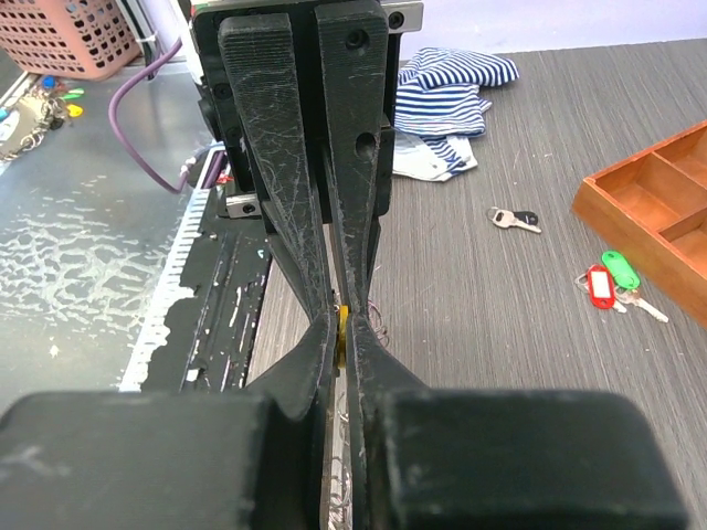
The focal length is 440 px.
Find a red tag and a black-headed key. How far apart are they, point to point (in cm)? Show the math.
Red tag: at (601, 288), depth ≈ 43.0 cm
Black-headed key: at (516, 219), depth ≈ 49.4 cm
Offset across the image ≈ 9.8 cm
Depth offset = 49.4 - 43.0 = 6.4 cm
Distance = √(offset across the image² + depth offset²) = √(9.8² + 6.4²) = 11.7 cm
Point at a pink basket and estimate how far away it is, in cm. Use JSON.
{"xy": [72, 34], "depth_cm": 71.2}
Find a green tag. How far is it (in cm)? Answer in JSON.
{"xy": [619, 268], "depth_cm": 43.9}
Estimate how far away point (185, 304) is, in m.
0.484
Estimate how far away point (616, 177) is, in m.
0.471
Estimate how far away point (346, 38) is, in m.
0.133
